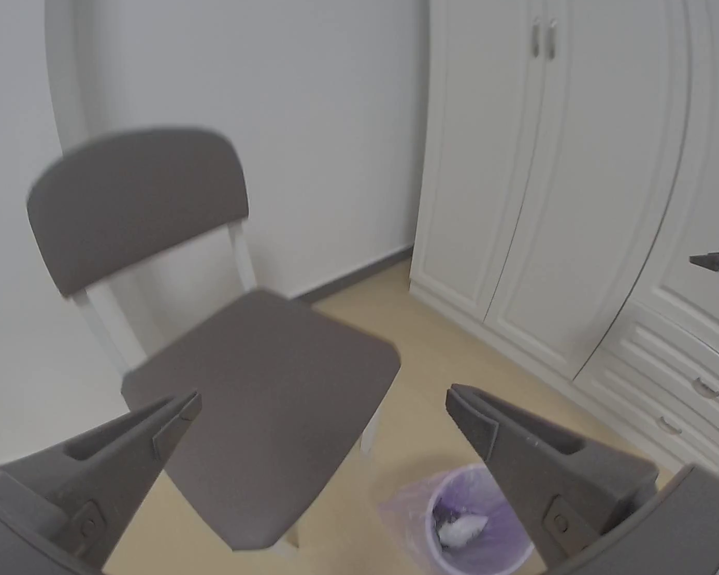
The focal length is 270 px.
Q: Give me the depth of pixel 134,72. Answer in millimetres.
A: 384 mm
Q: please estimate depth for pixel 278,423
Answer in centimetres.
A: 34.1 cm
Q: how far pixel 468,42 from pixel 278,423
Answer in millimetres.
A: 1080 mm
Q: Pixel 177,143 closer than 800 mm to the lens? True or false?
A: true
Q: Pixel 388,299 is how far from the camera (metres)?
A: 1.278 m
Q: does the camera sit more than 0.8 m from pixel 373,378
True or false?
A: false
